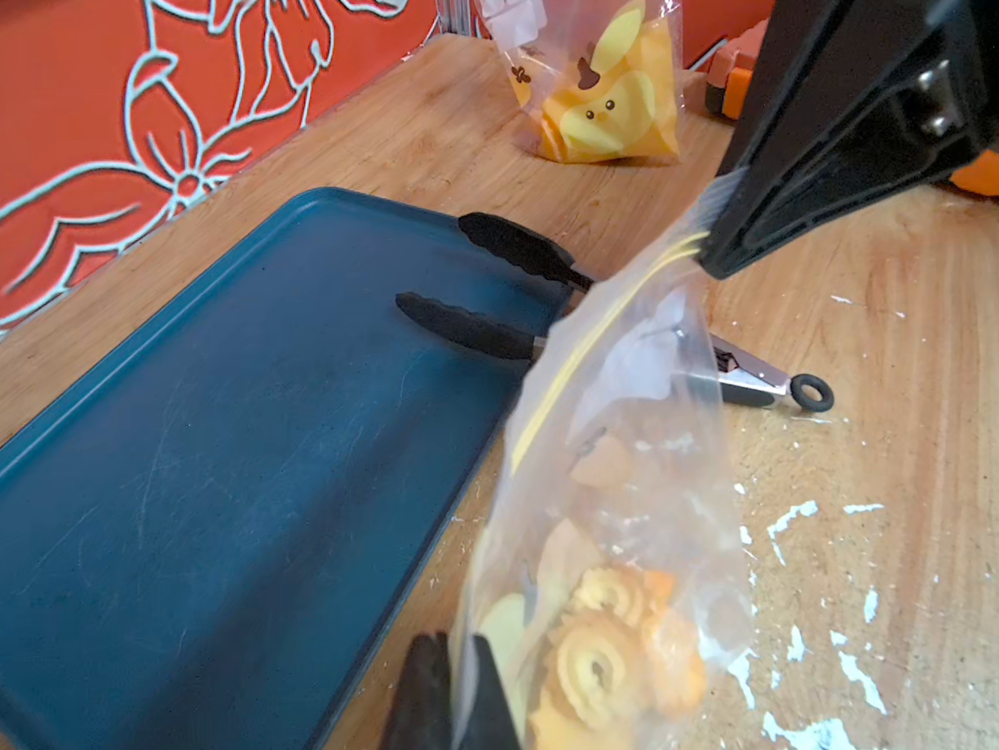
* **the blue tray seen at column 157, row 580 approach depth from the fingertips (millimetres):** 138
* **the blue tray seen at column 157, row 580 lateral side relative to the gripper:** left
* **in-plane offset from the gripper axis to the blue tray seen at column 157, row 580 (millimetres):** left: 153 / down: 136
